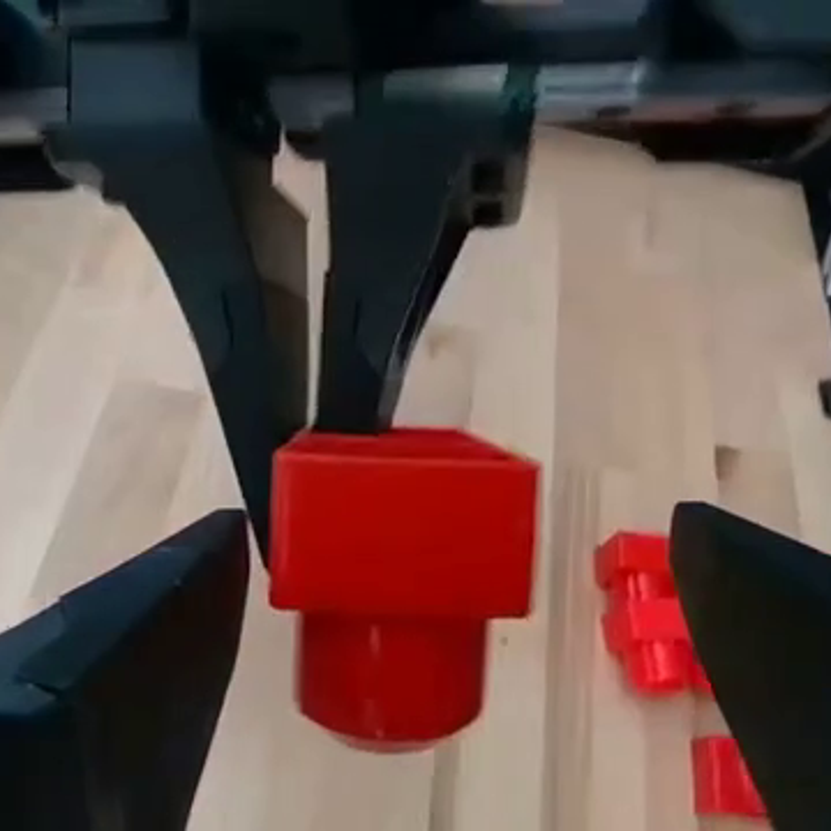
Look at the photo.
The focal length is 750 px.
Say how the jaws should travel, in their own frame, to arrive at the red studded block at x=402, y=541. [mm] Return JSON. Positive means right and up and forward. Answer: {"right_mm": -8, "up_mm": 12, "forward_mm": -17}
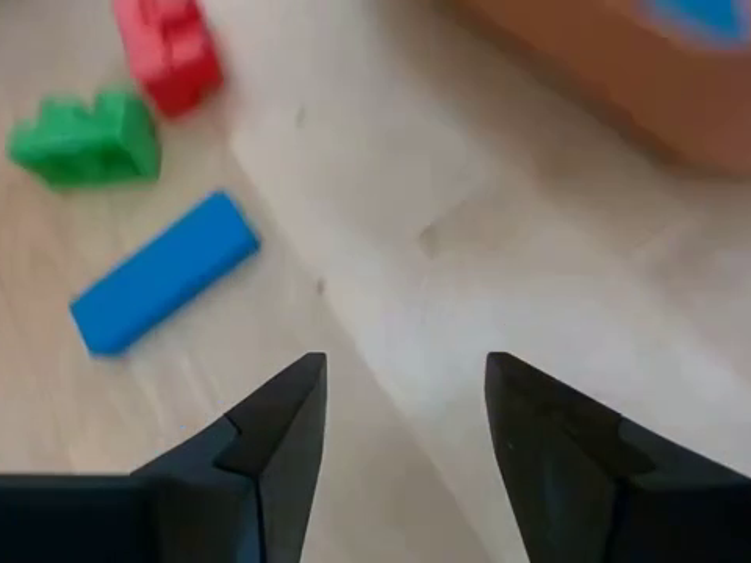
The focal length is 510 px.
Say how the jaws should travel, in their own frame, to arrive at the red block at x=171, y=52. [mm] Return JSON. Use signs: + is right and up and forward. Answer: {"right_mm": -99, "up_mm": 74, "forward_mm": 164}
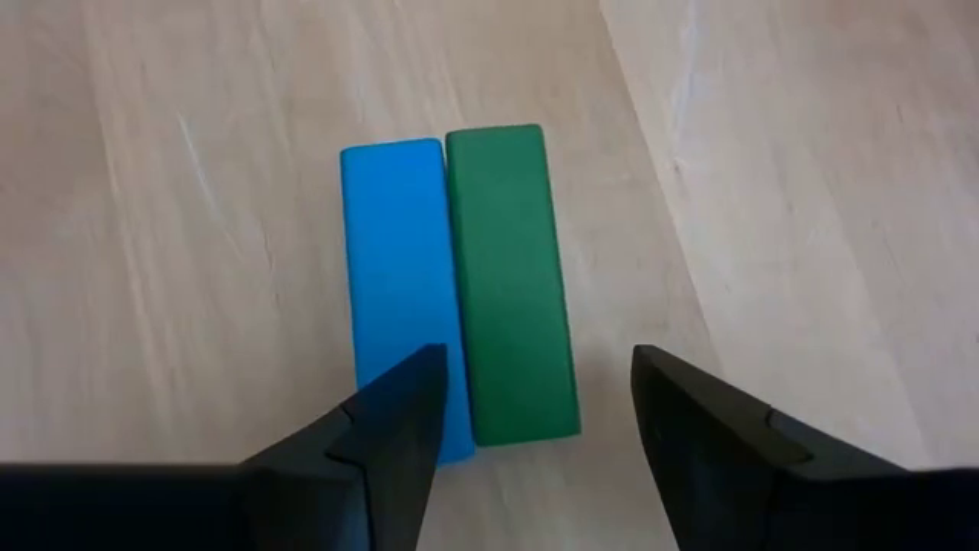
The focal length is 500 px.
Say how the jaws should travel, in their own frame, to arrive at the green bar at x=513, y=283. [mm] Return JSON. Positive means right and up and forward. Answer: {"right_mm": -6, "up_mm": 17, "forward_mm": 3}
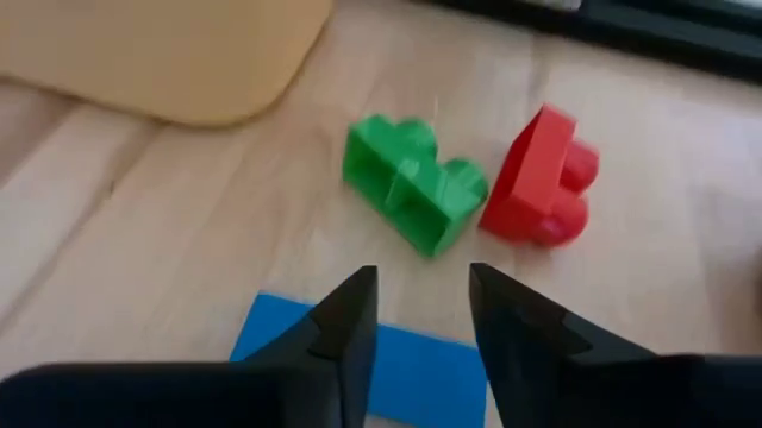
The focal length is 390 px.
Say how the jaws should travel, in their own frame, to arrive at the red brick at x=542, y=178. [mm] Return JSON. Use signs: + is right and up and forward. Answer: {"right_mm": 57, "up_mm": 13, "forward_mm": 64}
